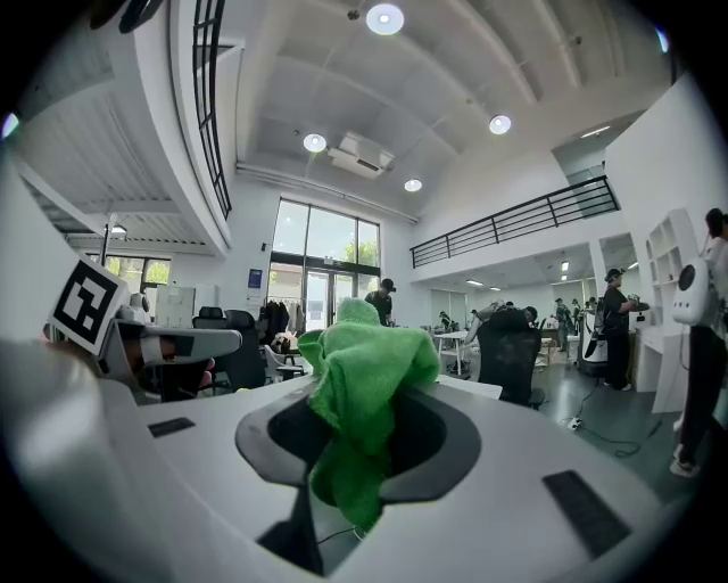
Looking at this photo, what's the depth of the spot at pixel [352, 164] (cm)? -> Estimated at 412cm.
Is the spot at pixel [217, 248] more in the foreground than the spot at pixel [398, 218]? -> yes
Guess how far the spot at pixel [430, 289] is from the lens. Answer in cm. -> The camera is 641cm from the spot at pixel [430, 289].
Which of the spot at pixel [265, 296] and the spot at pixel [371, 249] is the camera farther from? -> It would be the spot at pixel [371, 249].
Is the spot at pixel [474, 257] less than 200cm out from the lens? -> no
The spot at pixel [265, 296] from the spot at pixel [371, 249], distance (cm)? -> Best guess: 363cm.
